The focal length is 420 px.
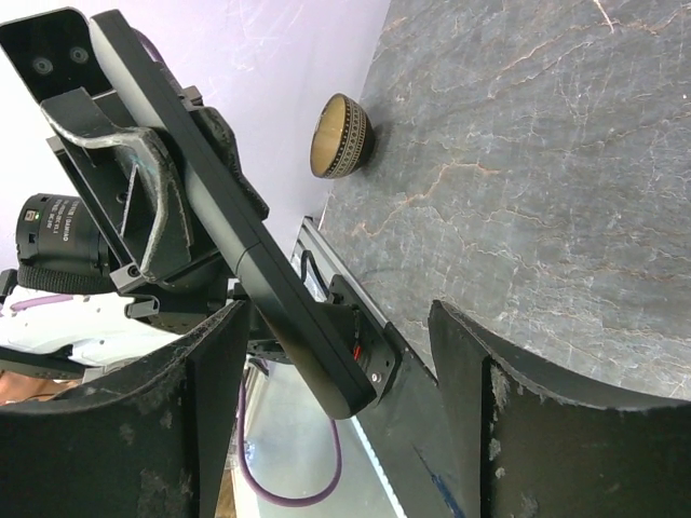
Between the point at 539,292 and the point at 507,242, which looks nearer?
the point at 539,292

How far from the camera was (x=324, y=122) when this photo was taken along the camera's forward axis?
58.0 centimetres

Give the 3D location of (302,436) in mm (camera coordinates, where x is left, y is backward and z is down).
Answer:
(59, -607, 255)

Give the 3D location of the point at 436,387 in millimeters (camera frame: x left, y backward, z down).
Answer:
(-81, -369, 112)

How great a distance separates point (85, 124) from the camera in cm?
18.2

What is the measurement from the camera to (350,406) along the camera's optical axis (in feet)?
0.379

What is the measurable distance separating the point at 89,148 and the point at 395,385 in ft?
1.108

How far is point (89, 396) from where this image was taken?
7.1cm

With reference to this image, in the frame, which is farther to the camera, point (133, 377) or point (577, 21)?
point (577, 21)

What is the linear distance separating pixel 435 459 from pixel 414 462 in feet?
0.097

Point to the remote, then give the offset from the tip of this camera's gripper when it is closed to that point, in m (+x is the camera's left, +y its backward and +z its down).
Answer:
(228, 227), offset (0.031, 0.026, -0.028)

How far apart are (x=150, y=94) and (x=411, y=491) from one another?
14.66 inches

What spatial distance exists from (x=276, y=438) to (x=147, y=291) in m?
0.480

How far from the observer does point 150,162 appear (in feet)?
0.408

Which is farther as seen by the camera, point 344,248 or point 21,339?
point 344,248

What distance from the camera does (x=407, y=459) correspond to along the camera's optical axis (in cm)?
38.3

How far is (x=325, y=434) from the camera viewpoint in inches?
21.43

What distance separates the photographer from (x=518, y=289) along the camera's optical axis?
1.009 ft
